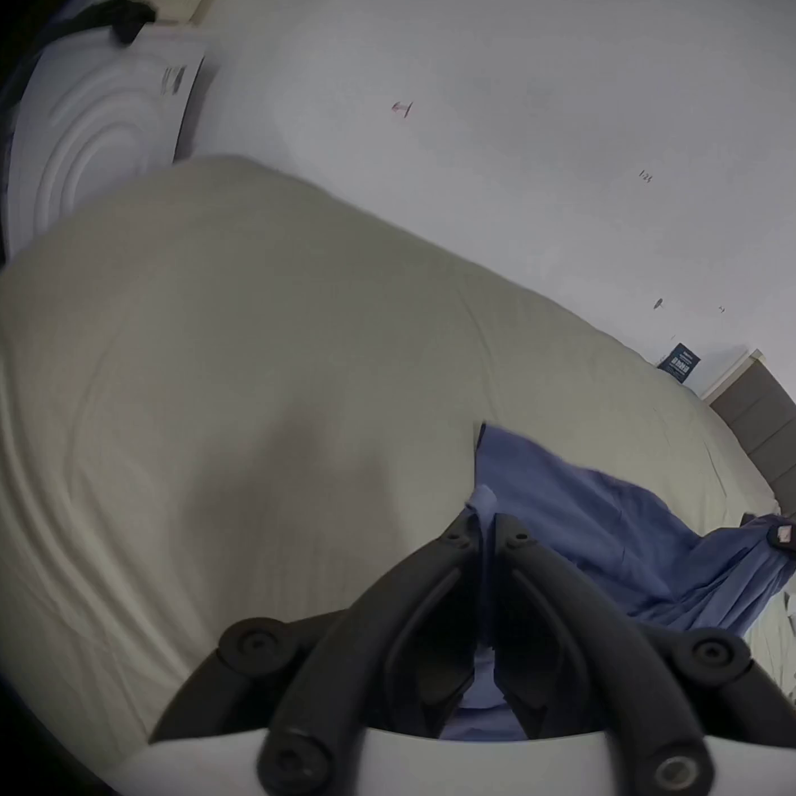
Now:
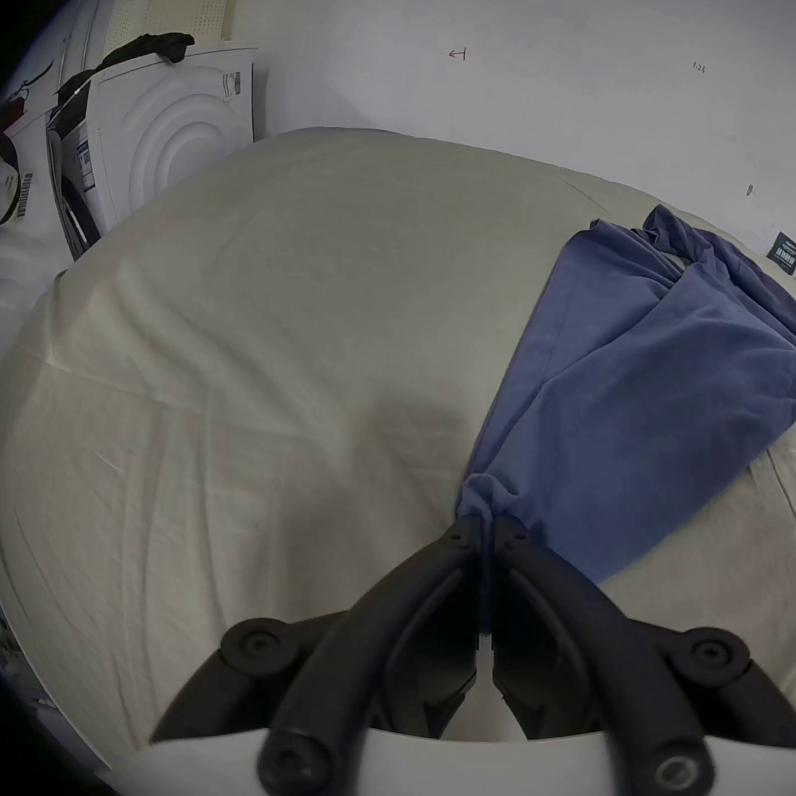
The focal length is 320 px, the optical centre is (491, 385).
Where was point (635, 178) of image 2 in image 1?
[542, 281]
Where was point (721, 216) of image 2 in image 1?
[622, 326]
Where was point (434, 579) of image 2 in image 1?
on the gripper
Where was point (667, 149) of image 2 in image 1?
[583, 256]
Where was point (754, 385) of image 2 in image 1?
hidden
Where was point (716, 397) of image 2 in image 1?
hidden
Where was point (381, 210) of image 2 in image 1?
[229, 378]
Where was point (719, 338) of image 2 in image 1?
hidden
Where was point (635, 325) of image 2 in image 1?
hidden
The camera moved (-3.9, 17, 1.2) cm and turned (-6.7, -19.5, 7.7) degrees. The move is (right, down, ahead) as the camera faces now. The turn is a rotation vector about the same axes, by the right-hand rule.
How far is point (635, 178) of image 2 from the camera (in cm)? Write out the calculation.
Match in image 1: (542, 281)
Lens distortion: too large to triangulate
Estimated depth ≈ 76.1 cm
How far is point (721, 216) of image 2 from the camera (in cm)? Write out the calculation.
Match in image 1: (622, 326)
Lens distortion: too large to triangulate
Estimated depth ≈ 79.2 cm
